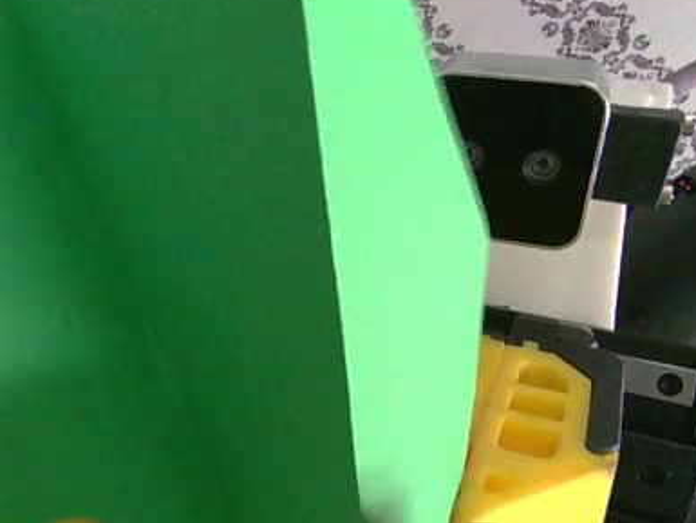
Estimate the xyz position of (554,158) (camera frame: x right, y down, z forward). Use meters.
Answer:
(0.049, -0.025, 0.178)

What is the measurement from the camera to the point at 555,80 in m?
0.17

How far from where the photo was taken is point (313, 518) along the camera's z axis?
0.308ft

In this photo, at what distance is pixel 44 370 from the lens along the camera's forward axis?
0.348 feet

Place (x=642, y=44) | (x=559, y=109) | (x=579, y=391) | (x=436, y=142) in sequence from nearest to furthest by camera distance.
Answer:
(x=436, y=142) < (x=579, y=391) < (x=559, y=109) < (x=642, y=44)

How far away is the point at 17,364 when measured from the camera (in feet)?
0.34

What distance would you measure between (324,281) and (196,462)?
0.05 meters

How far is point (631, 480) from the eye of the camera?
0.608 feet

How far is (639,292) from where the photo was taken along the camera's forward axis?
25.0 cm

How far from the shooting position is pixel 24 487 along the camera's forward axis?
0.321ft

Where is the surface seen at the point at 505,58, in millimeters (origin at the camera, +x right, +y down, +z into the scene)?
(39, -51, 187)

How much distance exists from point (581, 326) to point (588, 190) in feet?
0.13

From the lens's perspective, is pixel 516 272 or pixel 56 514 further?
pixel 516 272

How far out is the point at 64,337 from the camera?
0.11 metres

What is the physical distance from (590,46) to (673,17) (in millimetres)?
72

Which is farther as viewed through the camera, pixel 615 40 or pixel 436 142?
pixel 615 40

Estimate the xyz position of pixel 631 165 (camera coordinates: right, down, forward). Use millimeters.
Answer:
(68, -23, 179)

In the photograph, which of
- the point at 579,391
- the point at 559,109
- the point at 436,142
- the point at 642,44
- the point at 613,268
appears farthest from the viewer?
the point at 642,44

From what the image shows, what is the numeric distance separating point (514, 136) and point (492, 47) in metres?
0.57

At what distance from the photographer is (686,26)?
67.8 cm

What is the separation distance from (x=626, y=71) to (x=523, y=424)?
629mm

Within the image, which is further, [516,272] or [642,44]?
[642,44]

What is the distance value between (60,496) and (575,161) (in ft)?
0.45
